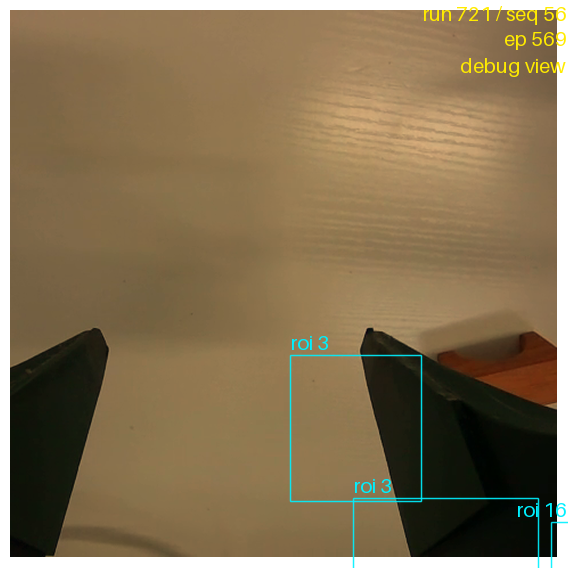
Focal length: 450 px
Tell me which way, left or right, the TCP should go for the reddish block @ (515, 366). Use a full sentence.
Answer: From the hand's current position, the reddish block @ (515, 366) is to the right.
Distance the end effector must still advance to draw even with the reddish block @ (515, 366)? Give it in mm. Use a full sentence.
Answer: Along the tool axis, the reddish block @ (515, 366) sits beyond the tool tip by 35 millimeters.
